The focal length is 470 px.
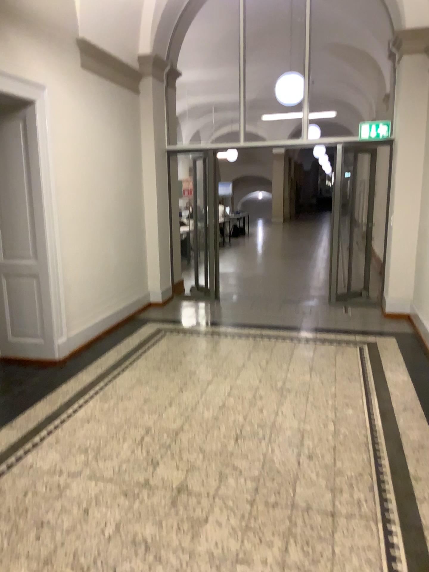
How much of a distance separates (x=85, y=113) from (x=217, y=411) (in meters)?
3.28

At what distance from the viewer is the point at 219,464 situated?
2.68 meters

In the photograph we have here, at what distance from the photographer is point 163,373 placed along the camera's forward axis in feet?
13.1

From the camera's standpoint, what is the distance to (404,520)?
223cm

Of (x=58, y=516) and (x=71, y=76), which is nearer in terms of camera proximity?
(x=58, y=516)

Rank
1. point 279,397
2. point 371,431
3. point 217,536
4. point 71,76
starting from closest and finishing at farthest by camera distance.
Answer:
point 217,536
point 371,431
point 279,397
point 71,76

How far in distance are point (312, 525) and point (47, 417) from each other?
1923 mm

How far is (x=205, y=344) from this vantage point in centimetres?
467

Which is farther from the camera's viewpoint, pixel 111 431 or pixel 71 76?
pixel 71 76

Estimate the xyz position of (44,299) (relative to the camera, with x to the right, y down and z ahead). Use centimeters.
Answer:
(-154, 18, 431)

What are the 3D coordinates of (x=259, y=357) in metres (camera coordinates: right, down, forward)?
(0.42, 0.71, 4.31)

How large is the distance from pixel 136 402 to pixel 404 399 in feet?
6.43

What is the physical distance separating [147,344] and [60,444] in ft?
6.14

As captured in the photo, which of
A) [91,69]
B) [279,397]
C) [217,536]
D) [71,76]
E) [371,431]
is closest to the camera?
[217,536]

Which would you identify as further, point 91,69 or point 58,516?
point 91,69

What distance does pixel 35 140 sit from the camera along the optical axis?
161 inches

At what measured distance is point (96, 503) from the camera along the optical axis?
7.78 feet

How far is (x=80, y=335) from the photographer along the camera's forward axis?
15.6ft

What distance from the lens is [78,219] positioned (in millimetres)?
4762

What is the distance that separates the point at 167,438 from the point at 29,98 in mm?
2979

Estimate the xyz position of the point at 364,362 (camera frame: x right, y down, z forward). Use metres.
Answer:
(1.33, 0.72, 4.17)

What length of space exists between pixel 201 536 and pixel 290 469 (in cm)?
69

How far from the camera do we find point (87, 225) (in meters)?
4.93
